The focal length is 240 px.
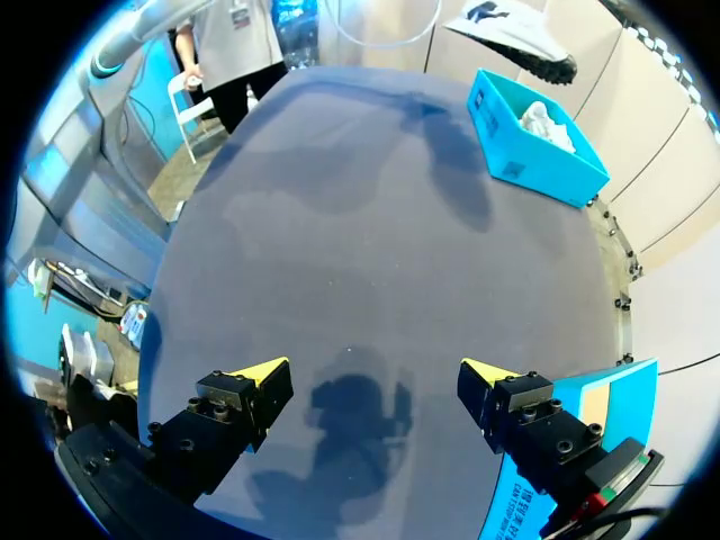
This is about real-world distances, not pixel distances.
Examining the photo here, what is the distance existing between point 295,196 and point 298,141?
0.17 metres

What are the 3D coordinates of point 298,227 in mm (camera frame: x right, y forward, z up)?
(-123, 359, 78)

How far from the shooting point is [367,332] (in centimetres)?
30.8

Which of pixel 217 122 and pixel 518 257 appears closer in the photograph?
pixel 518 257

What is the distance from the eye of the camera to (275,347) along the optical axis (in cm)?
29.2

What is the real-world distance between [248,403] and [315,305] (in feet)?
0.84

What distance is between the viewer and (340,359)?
0.962ft

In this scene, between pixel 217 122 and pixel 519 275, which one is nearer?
pixel 519 275

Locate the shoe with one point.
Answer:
(519, 38)

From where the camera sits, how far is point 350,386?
281 mm

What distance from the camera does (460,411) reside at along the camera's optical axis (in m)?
0.27

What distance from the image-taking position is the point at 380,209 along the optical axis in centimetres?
37.9

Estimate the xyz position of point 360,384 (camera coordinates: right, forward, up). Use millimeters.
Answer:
(-20, 283, -138)

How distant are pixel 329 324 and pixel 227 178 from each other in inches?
14.88

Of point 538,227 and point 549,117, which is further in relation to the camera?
point 549,117

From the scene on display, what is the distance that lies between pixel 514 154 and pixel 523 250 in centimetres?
19.1

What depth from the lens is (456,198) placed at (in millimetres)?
400

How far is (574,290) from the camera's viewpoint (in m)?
0.35
